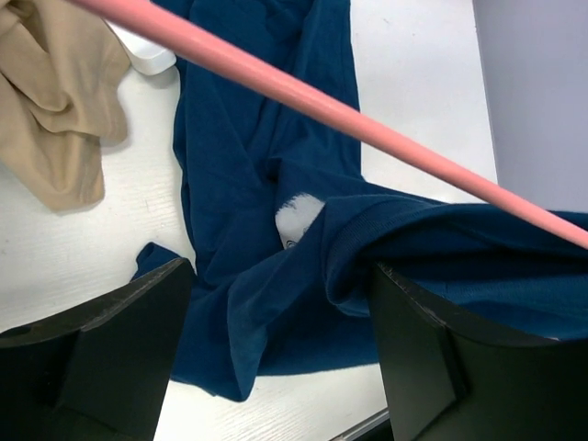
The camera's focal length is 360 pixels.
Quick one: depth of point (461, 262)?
13.6cm.
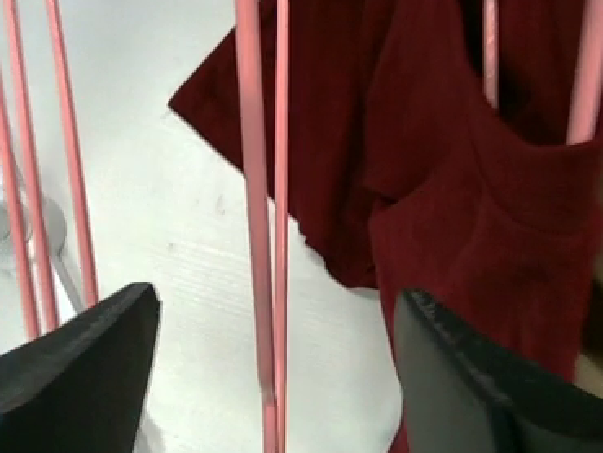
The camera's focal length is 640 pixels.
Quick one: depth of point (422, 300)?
13.0cm.
